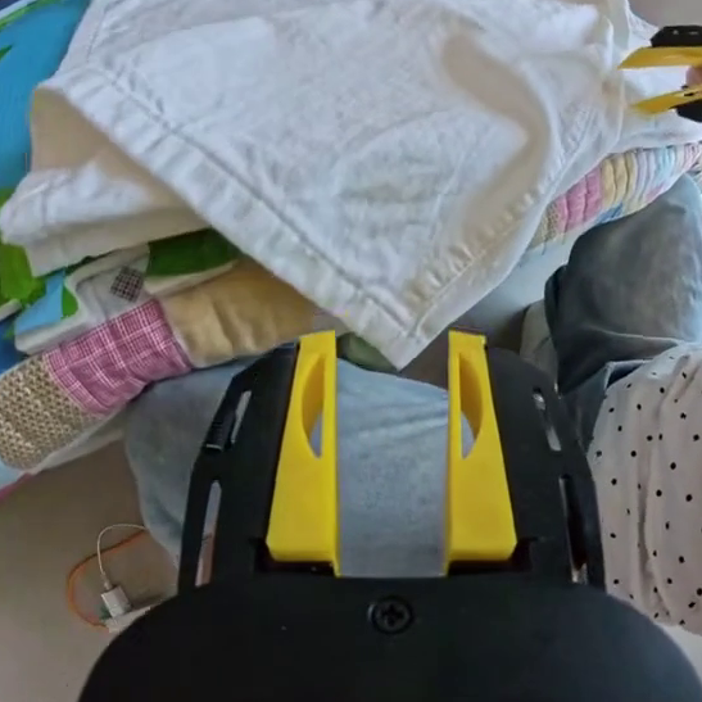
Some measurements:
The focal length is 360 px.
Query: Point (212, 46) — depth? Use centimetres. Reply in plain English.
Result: It's about 19.4 cm away.
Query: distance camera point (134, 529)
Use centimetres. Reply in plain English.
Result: It's about 66.5 cm away.
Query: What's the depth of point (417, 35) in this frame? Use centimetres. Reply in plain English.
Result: 22.9 cm from the camera.
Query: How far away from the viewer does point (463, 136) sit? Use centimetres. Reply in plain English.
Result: Around 19.7 cm.
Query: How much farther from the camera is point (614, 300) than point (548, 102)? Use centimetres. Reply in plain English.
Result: The gap is 24.4 cm.
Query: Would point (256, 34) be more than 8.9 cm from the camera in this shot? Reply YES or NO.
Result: YES
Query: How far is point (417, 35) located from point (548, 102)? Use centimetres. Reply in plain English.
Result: Roughly 12.6 cm in a straight line.
